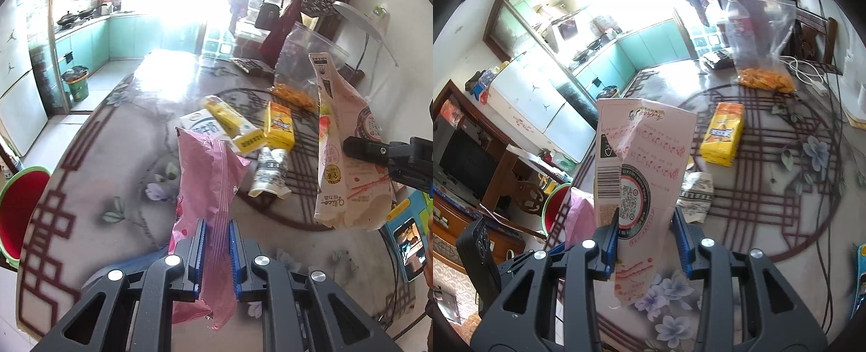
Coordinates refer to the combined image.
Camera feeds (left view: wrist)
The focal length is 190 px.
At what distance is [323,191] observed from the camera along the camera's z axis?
12.4 centimetres

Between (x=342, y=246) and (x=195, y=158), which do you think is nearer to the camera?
(x=195, y=158)

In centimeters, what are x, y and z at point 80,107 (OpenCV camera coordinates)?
(-135.2, -69.9, 138.5)

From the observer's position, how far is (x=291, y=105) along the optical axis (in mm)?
504

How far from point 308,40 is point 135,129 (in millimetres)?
556

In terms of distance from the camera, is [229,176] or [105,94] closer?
[229,176]

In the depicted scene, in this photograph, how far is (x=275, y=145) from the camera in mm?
341

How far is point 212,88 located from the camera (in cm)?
45.4

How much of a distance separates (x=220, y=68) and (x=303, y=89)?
288 millimetres

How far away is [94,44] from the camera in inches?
60.09

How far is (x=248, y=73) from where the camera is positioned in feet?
1.888

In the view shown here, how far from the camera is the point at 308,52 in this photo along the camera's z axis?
1.415 feet

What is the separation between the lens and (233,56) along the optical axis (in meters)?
1.040

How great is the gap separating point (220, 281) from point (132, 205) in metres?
0.173

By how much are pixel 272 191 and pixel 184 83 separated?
1.210 feet

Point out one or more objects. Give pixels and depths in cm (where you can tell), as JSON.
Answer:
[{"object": "phone", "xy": [410, 248]}, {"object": "yellow packet", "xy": [279, 124], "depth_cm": 34.9}, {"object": "crumpled pink plastic bag", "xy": [208, 170], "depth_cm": 12.8}, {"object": "yellow-and-white box", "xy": [235, 123], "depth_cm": 29.7}, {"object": "white milk carton", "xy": [201, 124], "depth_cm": 28.8}, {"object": "dark wrapper", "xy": [250, 65], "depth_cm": 56.3}]

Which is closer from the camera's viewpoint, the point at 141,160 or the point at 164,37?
the point at 141,160

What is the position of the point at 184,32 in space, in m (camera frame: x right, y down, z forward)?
(-0.414, -1.906, 1.884)
